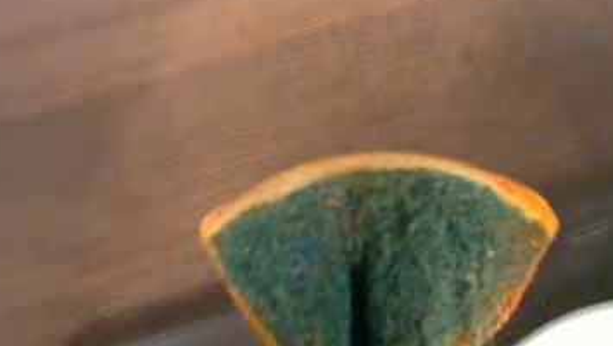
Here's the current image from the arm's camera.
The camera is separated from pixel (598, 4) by 26.8 cm.
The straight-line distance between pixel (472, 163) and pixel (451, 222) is 18.5 cm.
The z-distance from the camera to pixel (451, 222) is 8.3 cm.
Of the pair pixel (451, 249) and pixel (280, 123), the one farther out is pixel (280, 123).
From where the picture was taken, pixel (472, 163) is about 25.9 cm away.
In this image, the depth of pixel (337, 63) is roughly 27.9 cm.
